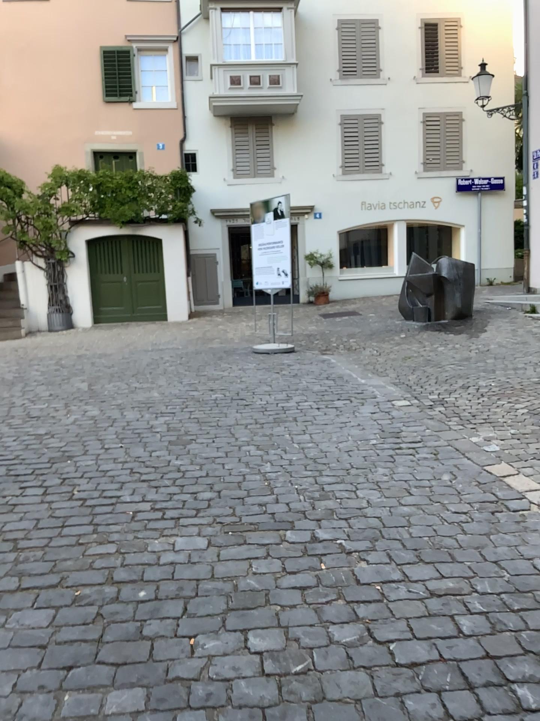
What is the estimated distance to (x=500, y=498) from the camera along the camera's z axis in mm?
3191

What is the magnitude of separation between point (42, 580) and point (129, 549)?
397 millimetres

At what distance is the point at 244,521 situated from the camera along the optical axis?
303 centimetres

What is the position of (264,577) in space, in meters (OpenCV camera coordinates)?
(-0.02, 0.92, 2.48)

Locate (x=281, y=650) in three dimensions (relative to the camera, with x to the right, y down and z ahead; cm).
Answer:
(4, 99, 201)

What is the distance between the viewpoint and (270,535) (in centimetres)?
286

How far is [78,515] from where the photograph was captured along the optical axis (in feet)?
10.3

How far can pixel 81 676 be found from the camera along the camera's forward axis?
191 centimetres

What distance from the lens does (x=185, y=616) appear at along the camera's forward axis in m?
2.22

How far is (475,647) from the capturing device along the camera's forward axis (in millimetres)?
2008

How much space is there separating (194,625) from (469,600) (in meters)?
1.04

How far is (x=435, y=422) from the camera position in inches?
184

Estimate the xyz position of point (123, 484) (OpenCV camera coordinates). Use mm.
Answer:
(-863, 783, 3588)

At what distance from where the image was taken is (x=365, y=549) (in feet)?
8.84

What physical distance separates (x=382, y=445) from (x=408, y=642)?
2.18 meters

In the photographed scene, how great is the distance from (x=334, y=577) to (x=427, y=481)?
1200 millimetres
